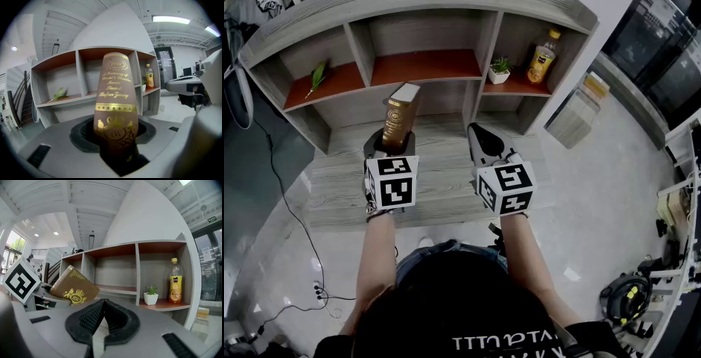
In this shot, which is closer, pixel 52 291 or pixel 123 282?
pixel 52 291

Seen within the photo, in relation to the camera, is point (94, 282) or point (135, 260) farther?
point (94, 282)

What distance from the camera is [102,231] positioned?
2.22 meters

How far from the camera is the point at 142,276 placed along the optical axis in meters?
0.34

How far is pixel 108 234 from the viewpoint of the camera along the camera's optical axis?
2.10 meters

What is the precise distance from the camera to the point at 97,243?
3024 mm

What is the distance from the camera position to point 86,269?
14.82 inches

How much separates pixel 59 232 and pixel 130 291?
485.4cm

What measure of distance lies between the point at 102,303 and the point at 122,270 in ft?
1.03

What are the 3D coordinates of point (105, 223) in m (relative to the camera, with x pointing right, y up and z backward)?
(-0.150, 1.570, -1.809)

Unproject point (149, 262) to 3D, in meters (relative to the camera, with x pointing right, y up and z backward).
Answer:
(0.228, 0.039, -0.335)

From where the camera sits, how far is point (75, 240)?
235.6cm

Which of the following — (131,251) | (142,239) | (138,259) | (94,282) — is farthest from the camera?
(142,239)

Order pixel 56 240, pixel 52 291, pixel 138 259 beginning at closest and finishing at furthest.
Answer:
pixel 52 291, pixel 138 259, pixel 56 240

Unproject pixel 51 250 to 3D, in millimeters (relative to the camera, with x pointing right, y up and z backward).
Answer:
(-3319, 1070, -2449)

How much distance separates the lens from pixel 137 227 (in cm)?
67.7

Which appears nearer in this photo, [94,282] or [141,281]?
[141,281]

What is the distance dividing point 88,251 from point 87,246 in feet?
11.05

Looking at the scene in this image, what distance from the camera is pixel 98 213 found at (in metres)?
1.43

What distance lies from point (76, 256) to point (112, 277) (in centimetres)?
31.9

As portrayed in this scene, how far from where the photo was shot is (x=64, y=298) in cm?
14.5

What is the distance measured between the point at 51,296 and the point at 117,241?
53.54 inches

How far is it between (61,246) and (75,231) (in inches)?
103.39
